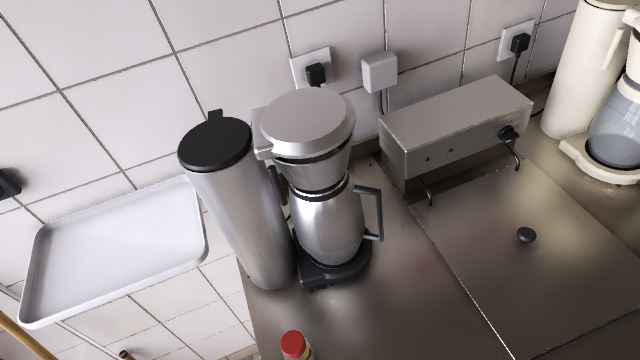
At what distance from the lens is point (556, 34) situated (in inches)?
37.78

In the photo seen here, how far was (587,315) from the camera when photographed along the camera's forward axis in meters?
0.652

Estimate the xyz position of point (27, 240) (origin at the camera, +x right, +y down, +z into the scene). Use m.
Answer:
(-0.629, 0.130, 0.830)

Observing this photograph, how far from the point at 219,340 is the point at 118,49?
111.6 cm

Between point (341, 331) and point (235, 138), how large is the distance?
15.85 inches

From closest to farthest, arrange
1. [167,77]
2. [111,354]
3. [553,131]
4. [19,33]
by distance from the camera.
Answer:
[19,33] → [167,77] → [553,131] → [111,354]

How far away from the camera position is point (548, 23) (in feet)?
3.038

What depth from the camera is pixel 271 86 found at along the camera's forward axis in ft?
2.570

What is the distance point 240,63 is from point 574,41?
66.7 cm

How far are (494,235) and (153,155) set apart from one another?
0.715 m

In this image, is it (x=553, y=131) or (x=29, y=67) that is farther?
(x=553, y=131)

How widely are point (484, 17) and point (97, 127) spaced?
32.60 inches

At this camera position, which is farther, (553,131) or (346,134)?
(553,131)

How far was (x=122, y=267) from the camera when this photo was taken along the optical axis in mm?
726

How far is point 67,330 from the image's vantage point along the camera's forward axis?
114.2cm

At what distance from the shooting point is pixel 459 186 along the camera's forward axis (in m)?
0.875

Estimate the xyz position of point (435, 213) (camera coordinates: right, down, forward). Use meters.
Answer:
(0.250, 0.073, 0.837)

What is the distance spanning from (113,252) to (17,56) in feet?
1.224

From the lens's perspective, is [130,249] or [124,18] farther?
[130,249]

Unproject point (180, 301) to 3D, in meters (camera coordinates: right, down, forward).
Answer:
(-0.422, 0.368, 1.169)

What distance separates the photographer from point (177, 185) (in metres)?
0.851

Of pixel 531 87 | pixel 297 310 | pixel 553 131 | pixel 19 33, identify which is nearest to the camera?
pixel 19 33

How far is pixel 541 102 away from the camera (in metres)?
1.025
